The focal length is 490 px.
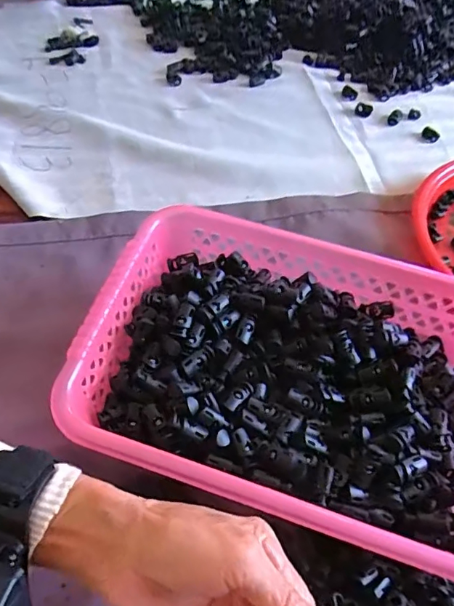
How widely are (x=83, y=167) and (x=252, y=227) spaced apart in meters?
0.248

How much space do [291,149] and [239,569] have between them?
0.478 meters

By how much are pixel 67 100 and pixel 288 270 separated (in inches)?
15.63

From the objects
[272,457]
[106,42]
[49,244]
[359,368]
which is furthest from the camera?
[106,42]

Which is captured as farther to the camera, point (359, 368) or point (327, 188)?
point (327, 188)

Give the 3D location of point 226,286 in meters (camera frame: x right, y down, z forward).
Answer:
(-0.002, -0.013, 0.398)

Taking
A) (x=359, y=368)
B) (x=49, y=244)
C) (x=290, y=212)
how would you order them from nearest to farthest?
1. (x=359, y=368)
2. (x=49, y=244)
3. (x=290, y=212)

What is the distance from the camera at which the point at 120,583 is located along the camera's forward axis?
232mm

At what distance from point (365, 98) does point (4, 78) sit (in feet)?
1.534

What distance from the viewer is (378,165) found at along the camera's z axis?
1.967ft

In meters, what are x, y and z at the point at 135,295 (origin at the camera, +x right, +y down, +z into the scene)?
(-0.075, -0.005, 0.393)

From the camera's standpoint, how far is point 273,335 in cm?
38.7

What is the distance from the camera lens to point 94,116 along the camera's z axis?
0.612 meters

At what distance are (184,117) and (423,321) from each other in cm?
38.3

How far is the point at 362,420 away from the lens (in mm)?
345

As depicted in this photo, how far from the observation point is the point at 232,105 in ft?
2.115

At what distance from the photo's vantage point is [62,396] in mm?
311

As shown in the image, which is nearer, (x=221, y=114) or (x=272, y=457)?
(x=272, y=457)

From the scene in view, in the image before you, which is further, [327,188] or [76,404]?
[327,188]

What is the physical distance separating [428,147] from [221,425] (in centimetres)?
46.0

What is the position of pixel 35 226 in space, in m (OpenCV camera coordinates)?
(-0.193, -0.076, 0.488)

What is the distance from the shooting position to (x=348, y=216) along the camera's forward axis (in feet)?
1.725

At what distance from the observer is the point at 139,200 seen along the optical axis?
0.536 meters
